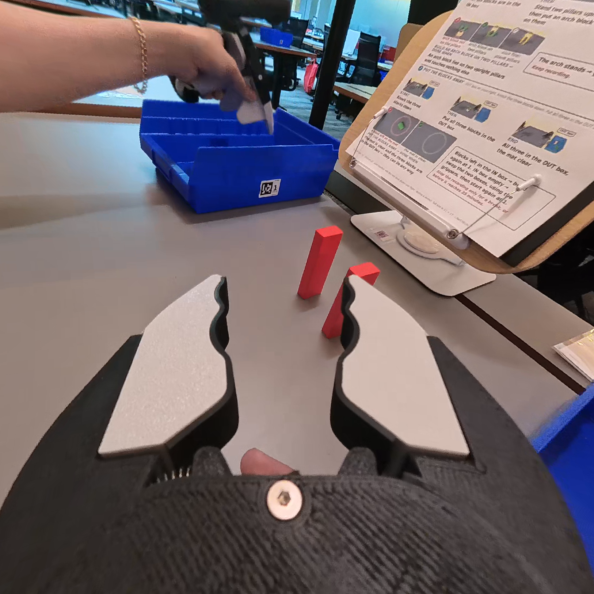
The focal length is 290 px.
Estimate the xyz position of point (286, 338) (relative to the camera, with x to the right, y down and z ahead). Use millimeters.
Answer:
(-11, 44, 313)

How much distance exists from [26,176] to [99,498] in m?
0.56

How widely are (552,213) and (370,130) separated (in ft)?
0.88

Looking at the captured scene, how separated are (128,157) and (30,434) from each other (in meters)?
0.51

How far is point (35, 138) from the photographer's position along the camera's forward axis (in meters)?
0.51

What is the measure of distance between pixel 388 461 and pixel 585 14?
0.49 meters

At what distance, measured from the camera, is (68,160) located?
1.573 ft

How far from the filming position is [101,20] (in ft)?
1.03

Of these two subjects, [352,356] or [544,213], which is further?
[544,213]

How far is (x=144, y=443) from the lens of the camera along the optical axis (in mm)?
61

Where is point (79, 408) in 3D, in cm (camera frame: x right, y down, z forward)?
(-5.1, 2.6, 6.7)

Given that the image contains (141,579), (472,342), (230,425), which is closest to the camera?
(141,579)

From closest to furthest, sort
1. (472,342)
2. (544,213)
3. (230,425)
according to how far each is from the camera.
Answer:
(230,425) → (544,213) → (472,342)

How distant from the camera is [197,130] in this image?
0.54m

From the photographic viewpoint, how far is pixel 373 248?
490mm

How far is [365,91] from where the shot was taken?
6.853 feet

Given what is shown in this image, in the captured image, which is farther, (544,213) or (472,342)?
(472,342)

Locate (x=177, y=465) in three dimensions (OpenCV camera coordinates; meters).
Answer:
(-0.027, 0.037, 0.065)

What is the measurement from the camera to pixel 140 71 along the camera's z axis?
1.146ft

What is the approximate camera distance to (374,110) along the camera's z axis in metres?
0.46

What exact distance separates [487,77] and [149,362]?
1.569 ft

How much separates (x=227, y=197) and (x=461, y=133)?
32.5 cm
